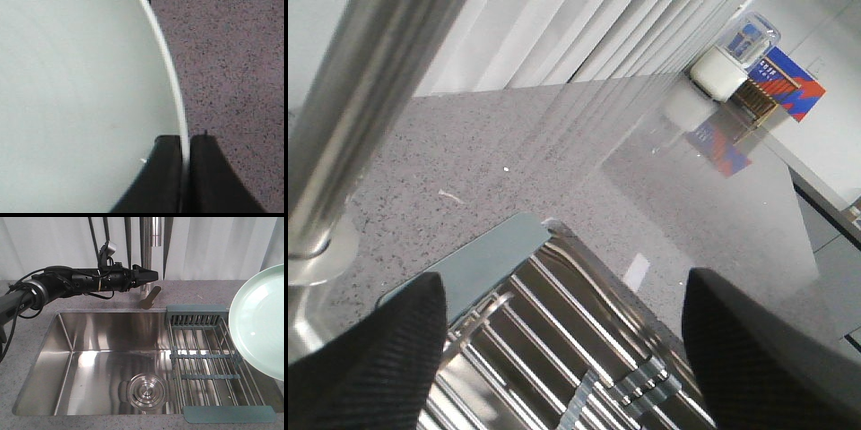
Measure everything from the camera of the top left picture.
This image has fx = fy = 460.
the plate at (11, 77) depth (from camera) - 16.1 centimeters
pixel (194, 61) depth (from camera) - 46.0 centimeters
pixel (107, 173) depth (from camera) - 15.6 centimeters
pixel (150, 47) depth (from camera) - 13.6 centimeters
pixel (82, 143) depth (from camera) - 15.7 centimeters
